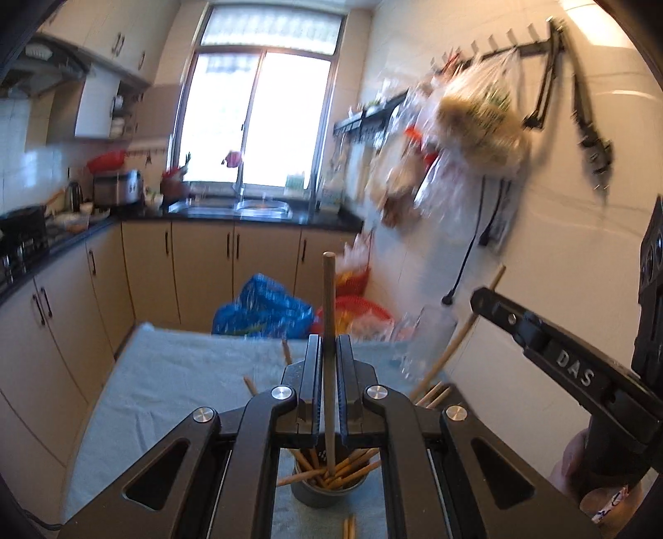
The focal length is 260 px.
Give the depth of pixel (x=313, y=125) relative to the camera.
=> Around 1677 mm.
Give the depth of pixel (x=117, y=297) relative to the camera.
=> Around 1100 mm.
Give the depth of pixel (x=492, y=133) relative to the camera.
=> Around 377 mm.
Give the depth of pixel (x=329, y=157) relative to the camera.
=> Around 1683 mm.
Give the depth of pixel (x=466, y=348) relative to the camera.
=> Around 610 mm.
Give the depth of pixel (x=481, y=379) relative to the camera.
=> Around 534 mm.
